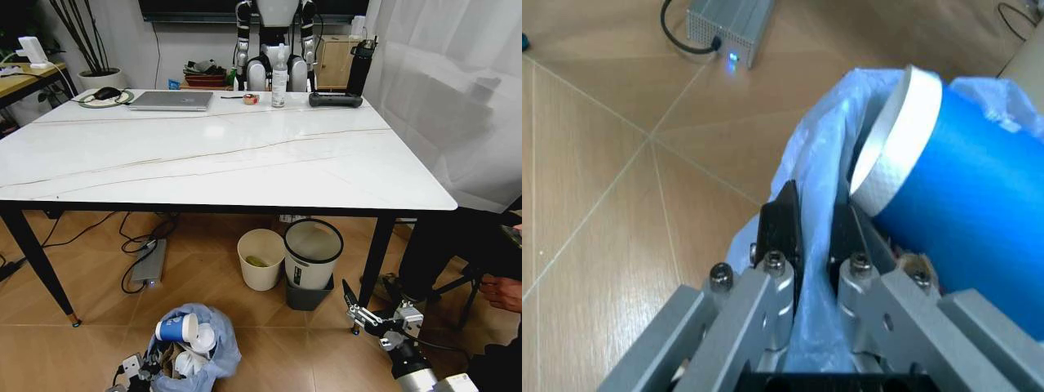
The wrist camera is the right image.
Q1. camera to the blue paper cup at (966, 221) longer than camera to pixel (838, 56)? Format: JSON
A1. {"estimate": false}

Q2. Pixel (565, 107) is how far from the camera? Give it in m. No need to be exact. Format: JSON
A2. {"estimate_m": 0.38}

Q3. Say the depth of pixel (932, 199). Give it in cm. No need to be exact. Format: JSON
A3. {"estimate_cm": 11}

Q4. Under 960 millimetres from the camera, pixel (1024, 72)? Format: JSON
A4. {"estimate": true}

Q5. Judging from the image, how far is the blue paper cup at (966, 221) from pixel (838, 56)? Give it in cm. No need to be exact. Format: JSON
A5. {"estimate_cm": 59}

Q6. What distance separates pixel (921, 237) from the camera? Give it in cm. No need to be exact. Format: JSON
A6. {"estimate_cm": 12}

